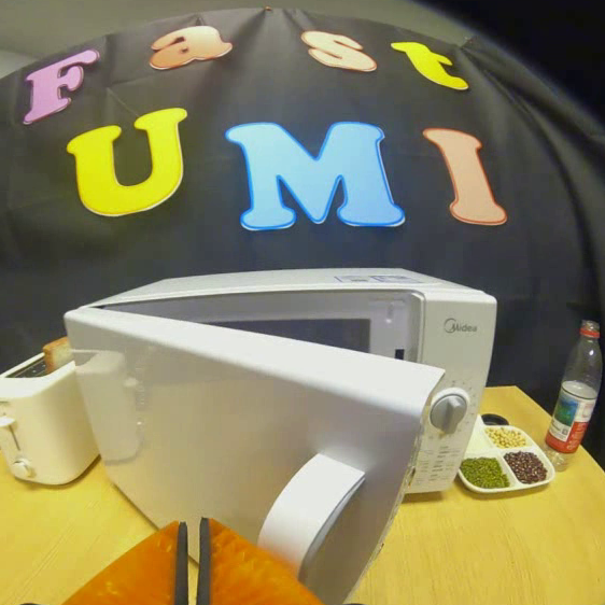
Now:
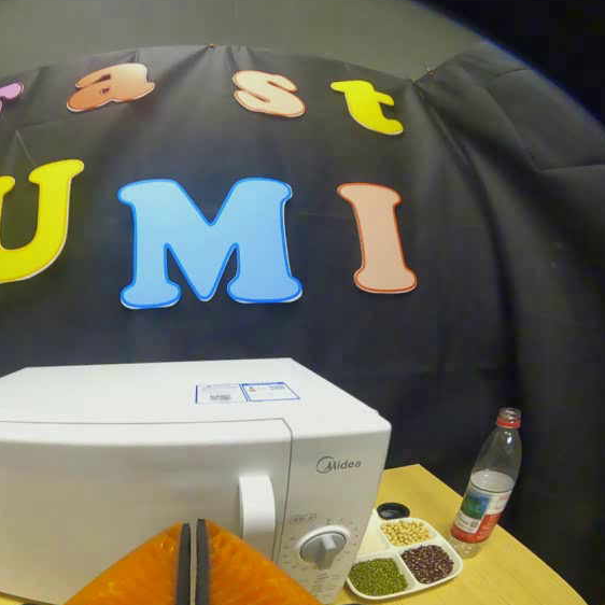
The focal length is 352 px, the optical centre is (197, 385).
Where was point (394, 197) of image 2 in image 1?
[475, 142]
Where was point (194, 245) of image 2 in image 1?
[303, 177]
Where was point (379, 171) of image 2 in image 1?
[456, 119]
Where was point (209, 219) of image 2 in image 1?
[313, 155]
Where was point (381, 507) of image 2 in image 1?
[484, 416]
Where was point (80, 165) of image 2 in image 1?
[183, 112]
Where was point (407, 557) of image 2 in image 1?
[508, 459]
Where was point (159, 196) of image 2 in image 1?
[265, 136]
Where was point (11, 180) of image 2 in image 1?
[116, 128]
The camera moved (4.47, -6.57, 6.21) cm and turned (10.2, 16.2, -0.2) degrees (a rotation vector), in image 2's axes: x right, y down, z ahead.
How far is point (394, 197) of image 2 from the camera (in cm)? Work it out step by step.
In image 1: (475, 142)
Lens distortion: too large to triangulate
Depth ≈ 57.5 cm
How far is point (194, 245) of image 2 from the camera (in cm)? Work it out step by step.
In image 1: (303, 177)
Lens distortion: too large to triangulate
Depth ≈ 60.7 cm
